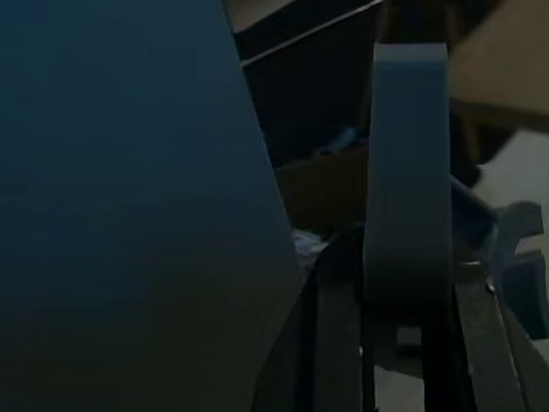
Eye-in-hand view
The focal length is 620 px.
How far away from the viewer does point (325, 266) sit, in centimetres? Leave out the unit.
9.1
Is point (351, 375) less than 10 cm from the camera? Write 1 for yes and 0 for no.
1
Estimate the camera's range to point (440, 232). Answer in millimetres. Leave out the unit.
77
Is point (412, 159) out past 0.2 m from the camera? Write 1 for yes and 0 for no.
0
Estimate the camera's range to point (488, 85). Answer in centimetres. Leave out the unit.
34.6
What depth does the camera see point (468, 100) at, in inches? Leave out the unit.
13.4
